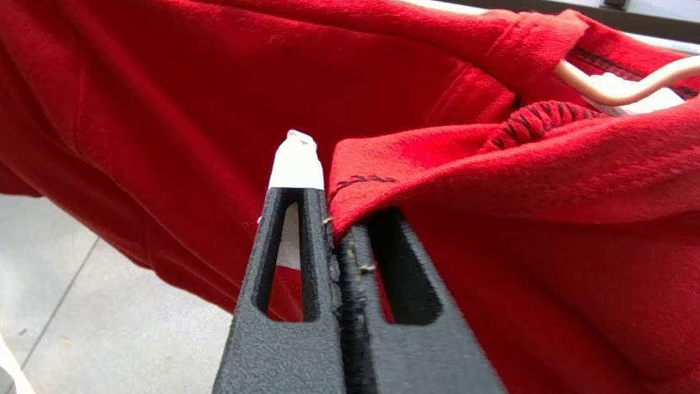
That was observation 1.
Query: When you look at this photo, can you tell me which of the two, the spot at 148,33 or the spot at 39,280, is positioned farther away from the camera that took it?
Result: the spot at 39,280
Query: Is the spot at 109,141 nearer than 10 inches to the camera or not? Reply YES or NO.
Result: YES
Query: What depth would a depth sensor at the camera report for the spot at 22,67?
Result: approx. 5.9 inches
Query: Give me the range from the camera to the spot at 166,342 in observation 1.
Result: approx. 35.9 inches
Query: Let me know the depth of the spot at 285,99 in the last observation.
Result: approx. 5.8 inches
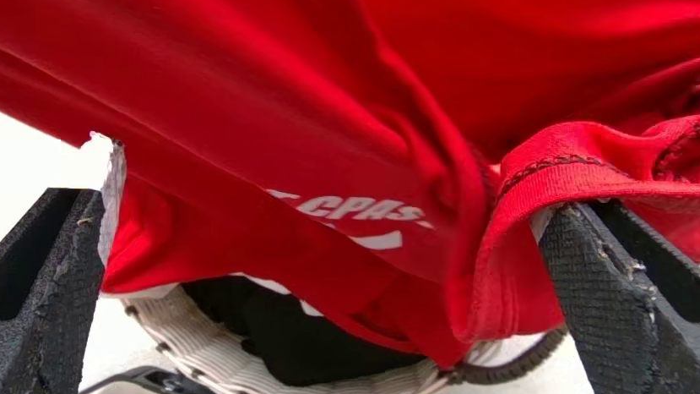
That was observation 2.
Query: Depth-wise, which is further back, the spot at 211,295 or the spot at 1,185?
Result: the spot at 1,185
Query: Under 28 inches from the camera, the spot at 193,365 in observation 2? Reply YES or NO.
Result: YES
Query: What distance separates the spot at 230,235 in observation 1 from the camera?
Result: approx. 6.1 inches
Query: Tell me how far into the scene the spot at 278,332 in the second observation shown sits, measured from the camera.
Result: approx. 18.4 inches
